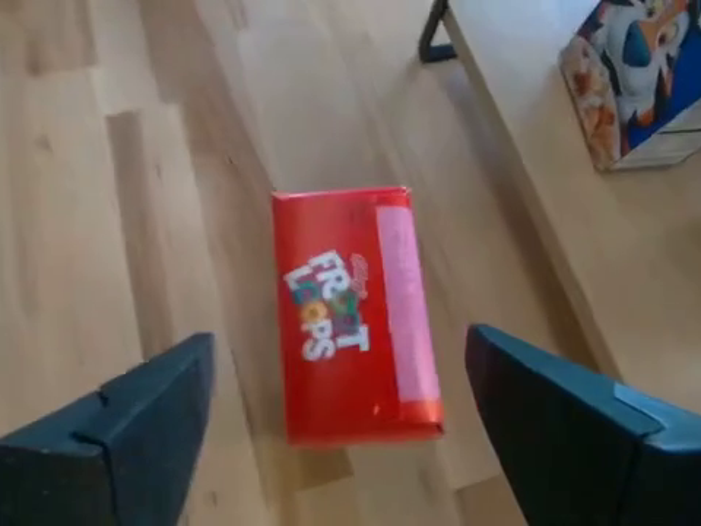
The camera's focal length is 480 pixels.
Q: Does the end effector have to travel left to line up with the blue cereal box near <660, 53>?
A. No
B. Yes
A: A
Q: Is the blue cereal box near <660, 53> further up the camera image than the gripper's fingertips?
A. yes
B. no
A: A
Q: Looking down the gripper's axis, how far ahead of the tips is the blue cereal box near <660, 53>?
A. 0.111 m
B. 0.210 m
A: A
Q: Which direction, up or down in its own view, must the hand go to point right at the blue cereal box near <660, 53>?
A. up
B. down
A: A
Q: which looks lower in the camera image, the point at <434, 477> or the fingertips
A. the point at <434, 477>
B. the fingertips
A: A
